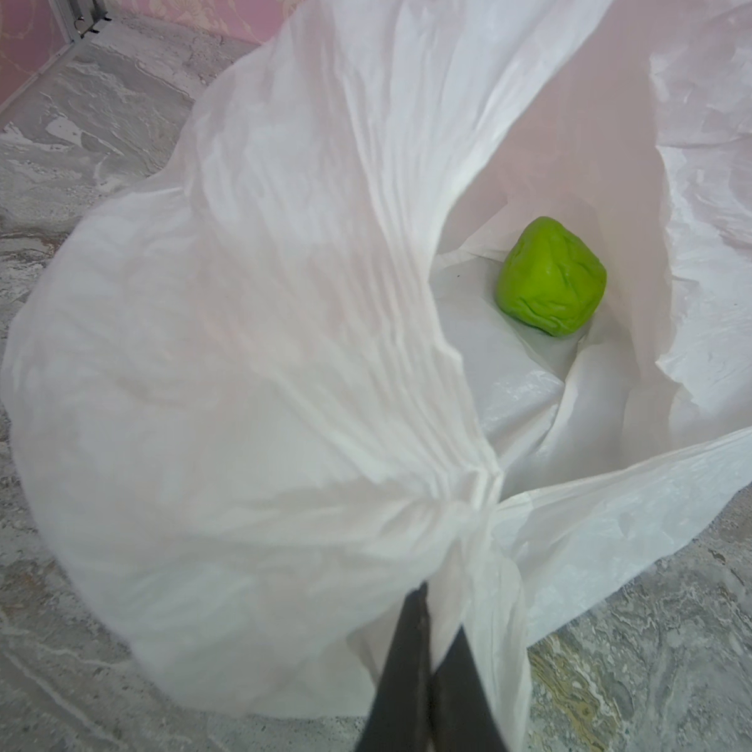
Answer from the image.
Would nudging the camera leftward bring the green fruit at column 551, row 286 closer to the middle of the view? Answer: no
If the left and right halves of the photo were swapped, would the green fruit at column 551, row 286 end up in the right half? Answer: no
